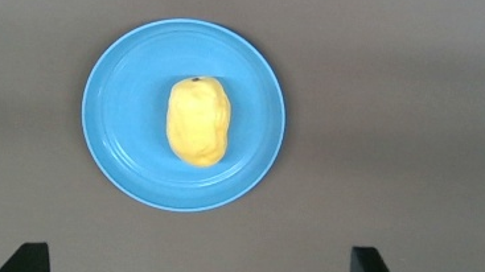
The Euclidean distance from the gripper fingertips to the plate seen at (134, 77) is 36 cm.
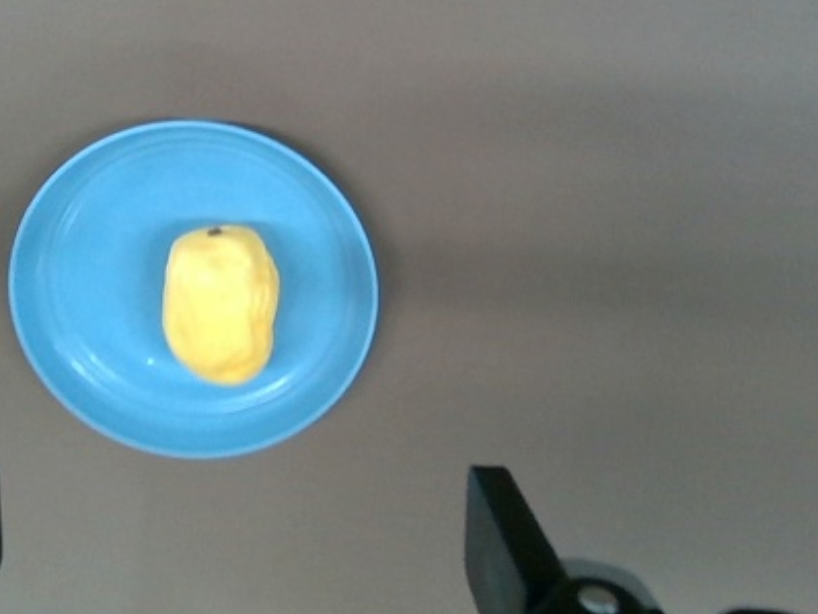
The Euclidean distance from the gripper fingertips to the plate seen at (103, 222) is 29 cm.
